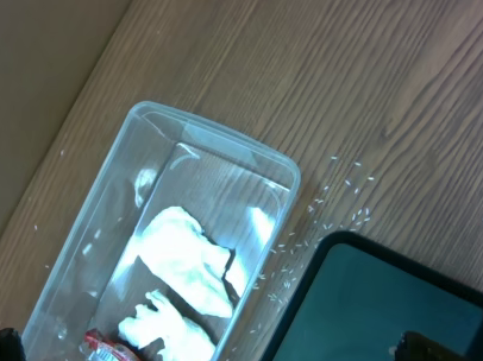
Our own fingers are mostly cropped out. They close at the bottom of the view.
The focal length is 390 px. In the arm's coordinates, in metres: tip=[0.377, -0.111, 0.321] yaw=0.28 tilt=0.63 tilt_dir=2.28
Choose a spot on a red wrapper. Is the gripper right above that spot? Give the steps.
Red wrapper: at (113, 359)
Spot straight below the gripper: (299, 283)
Error right in the image ≈ -0.208 m
Error up in the image ≈ -0.089 m
Image right, in the arm's axes = (cos(yaw), sin(yaw)) = (cos(0.28), sin(0.28)) = (0.961, 0.276)
Image up, in the arm's axes = (-sin(yaw), cos(yaw)) = (-0.276, 0.961)
Move = error right · image right + error up · image up = -0.208 · (0.961, 0.276) + (-0.089) · (-0.276, 0.961) = (-0.175, -0.143) m
Target = tip + move = (0.377, -0.111) + (-0.175, -0.143) = (0.202, -0.254) m
Distance to move = √((-0.175)² + (-0.143)²) = 0.226 m
Lined up (within 0.02 m)? 0.226 ≥ 0.02, so no
